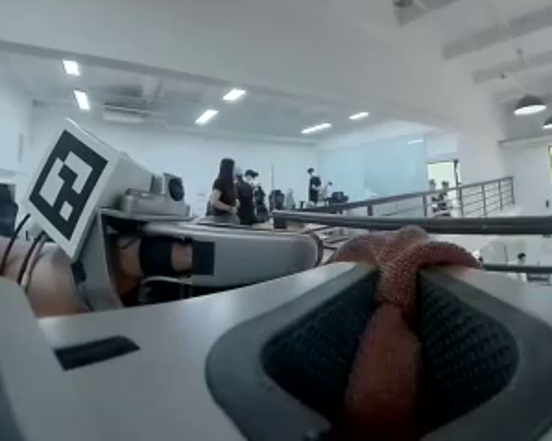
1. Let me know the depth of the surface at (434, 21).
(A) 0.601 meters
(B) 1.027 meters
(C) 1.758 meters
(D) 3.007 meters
D
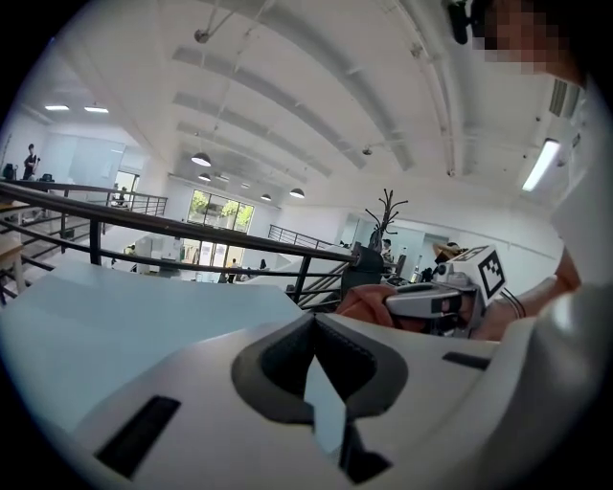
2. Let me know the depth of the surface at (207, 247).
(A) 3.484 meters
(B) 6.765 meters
B
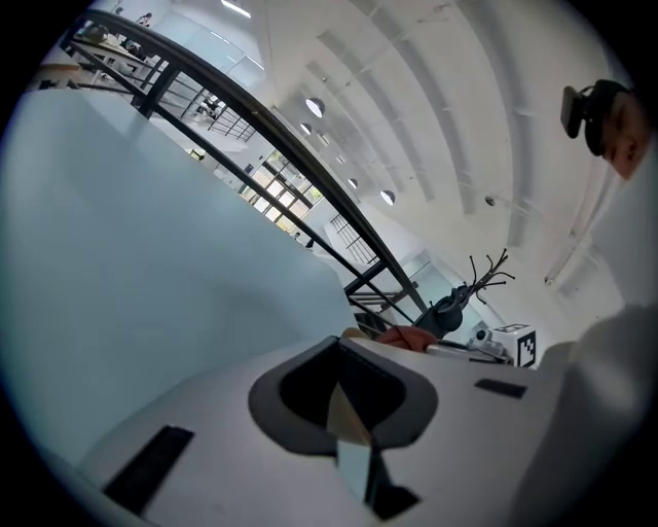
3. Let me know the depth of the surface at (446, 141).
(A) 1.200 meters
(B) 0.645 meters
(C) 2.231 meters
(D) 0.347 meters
C
